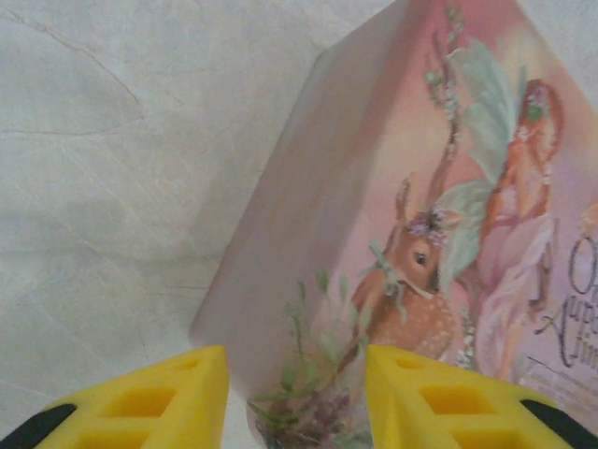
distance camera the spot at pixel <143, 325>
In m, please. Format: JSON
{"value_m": 0.156}

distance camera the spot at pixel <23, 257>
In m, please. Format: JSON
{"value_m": 0.135}

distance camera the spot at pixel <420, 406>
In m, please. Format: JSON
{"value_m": 0.062}

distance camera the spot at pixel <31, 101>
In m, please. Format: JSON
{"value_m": 0.136}

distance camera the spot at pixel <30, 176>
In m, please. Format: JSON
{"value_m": 0.136}

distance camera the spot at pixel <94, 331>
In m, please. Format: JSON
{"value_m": 0.147}

